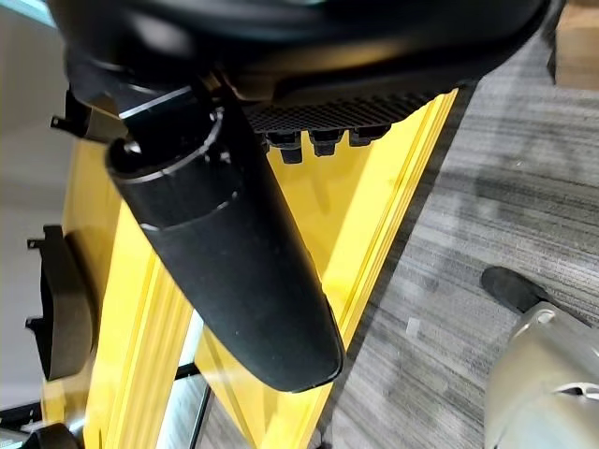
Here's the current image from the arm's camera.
Q: how far away is pixel <345, 434> from pixel <451, 223>
[mm]
A: 629
Q: Pixel <512, 238> vs pixel <370, 24>, which is nearer the lens?
A: pixel <370, 24>
Q: How far away does pixel <345, 434> sit from the point where this was shot? [mm]
A: 776
Q: Quick check: how far is pixel <129, 352> from pixel <512, 238>? [mm]
A: 655
